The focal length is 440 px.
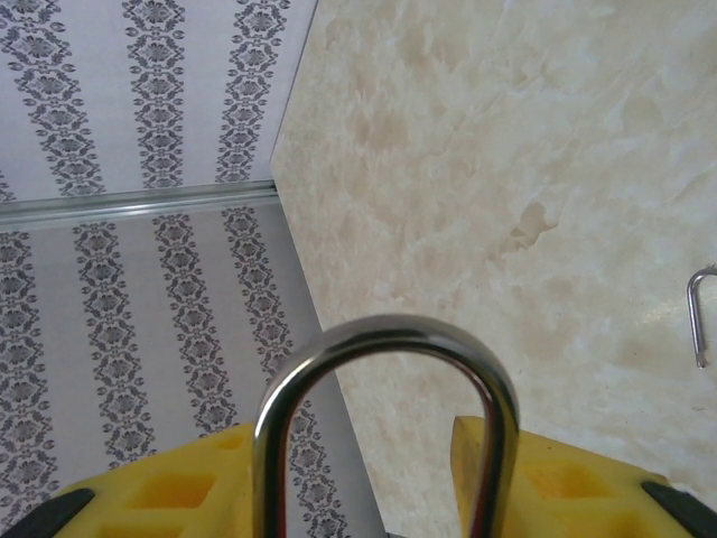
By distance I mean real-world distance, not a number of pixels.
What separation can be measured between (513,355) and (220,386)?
0.565m

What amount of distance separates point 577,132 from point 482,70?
0.105 m

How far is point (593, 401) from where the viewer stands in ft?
1.047

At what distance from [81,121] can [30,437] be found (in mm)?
480

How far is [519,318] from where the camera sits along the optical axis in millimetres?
369

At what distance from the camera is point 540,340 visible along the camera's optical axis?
354 millimetres

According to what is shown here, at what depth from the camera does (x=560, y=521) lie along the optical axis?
5.6 cm

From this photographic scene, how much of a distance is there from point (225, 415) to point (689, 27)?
76.9 cm

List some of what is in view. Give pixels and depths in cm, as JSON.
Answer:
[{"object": "silver shackle", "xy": [387, 336], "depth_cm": 5.8}, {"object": "thin silver hook", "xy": [697, 319], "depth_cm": 24.8}]

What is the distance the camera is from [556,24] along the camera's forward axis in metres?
0.292

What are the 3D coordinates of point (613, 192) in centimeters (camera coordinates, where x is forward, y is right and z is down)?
(27.9, 16.2, -5.2)

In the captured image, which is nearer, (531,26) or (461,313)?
(531,26)

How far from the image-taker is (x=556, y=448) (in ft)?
0.247

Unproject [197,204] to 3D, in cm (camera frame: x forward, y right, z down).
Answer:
(89.2, -32.7, -14.0)

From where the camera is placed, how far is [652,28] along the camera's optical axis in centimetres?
24.3

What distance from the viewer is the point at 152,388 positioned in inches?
29.16

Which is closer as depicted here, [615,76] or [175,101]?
[615,76]

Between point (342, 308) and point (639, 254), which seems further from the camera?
point (342, 308)
